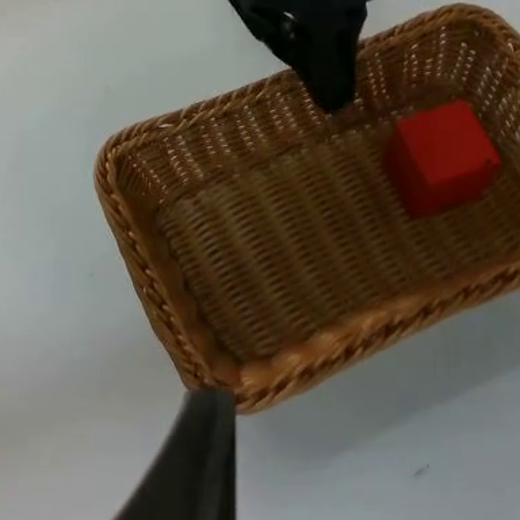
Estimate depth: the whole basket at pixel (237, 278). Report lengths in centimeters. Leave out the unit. 52.8
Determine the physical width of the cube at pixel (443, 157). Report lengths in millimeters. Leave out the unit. 67
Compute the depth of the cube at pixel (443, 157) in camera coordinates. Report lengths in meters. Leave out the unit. 0.505
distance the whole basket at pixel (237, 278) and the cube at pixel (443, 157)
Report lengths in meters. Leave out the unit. 0.148
